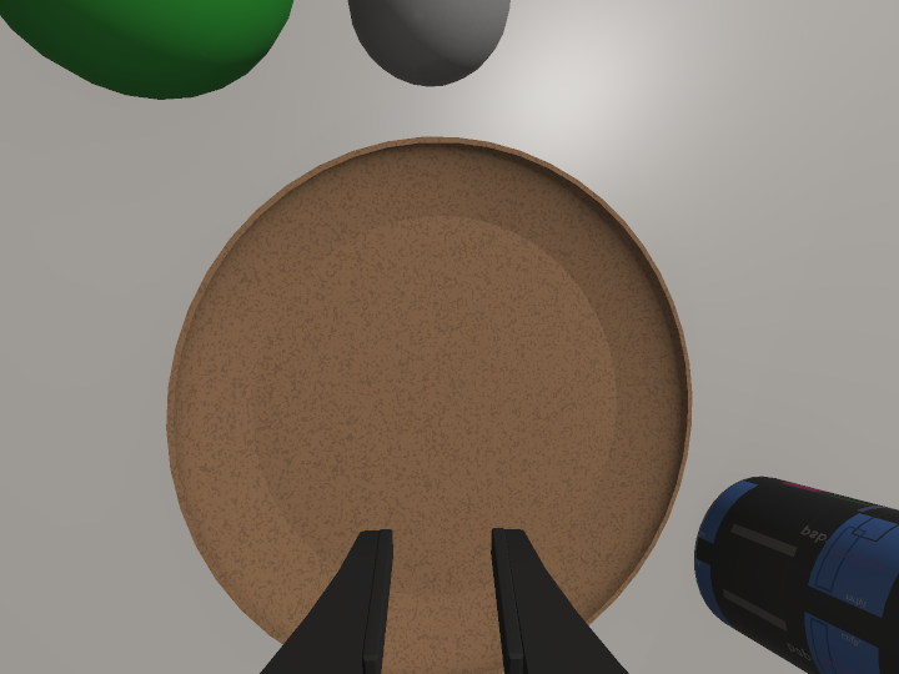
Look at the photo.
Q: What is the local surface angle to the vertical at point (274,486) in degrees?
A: 89°
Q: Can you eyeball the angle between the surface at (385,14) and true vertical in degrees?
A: 28°
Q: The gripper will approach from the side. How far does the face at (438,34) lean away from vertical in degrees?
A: 40°
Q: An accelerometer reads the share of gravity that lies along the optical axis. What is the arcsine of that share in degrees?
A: 73°
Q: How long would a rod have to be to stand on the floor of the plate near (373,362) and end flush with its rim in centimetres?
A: 1.2 cm
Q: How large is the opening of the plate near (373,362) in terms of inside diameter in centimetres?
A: 14.7 cm
